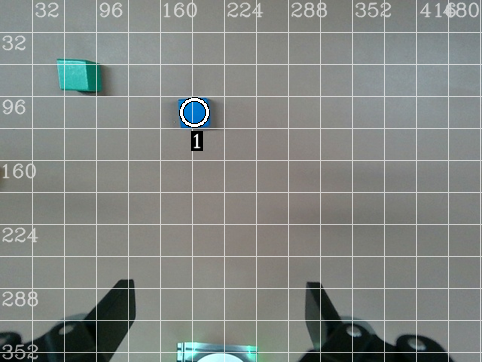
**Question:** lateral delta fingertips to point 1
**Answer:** 7.1 centimetres to the left

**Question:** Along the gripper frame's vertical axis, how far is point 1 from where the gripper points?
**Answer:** 14.0 centimetres up

